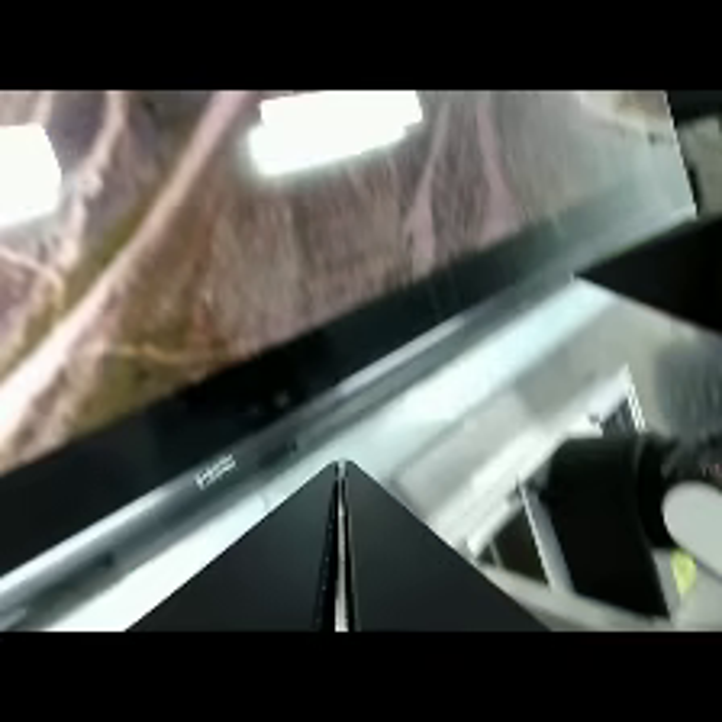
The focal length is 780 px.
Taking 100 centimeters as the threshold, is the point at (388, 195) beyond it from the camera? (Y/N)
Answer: N.
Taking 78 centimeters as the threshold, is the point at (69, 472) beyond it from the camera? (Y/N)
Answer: N.
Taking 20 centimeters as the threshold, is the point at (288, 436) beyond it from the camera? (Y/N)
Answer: Y.
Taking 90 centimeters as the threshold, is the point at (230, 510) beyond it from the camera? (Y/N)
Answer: N.
